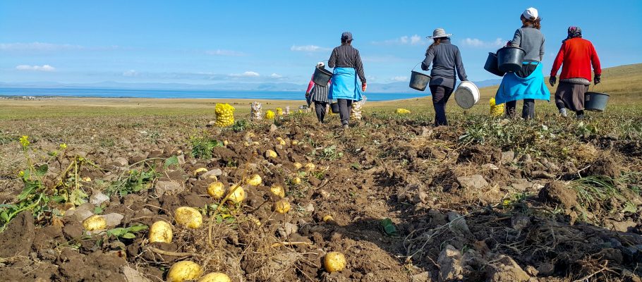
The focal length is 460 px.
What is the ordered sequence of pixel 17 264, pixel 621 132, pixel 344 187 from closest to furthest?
pixel 17 264, pixel 344 187, pixel 621 132

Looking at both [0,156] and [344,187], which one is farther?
[0,156]

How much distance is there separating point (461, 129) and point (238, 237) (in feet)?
15.3

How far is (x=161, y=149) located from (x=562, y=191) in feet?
20.7

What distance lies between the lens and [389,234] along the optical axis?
12.4ft

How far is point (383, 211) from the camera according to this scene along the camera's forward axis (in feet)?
14.6

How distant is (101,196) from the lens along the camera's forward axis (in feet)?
13.4

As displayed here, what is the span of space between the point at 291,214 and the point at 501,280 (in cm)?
205

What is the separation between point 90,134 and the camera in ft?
35.2

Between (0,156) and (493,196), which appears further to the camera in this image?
(0,156)

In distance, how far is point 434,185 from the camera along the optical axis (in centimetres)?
486

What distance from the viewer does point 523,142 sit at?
18.9 ft

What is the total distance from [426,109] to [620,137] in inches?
580

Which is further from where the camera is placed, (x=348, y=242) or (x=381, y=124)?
(x=381, y=124)

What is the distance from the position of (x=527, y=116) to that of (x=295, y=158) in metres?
4.06

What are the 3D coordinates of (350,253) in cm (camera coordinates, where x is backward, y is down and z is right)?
(-337, 82, 22)

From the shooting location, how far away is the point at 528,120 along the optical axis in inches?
269

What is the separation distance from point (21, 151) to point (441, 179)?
7133 millimetres

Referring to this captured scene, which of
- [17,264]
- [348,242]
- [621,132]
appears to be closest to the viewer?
[17,264]

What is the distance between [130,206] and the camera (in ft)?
12.5

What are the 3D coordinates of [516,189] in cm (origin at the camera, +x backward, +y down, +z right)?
(-445, 47, 189)

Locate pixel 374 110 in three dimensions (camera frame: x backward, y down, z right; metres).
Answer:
(-23.36, -1.55, 2.70)

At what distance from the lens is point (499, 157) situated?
17.6 ft
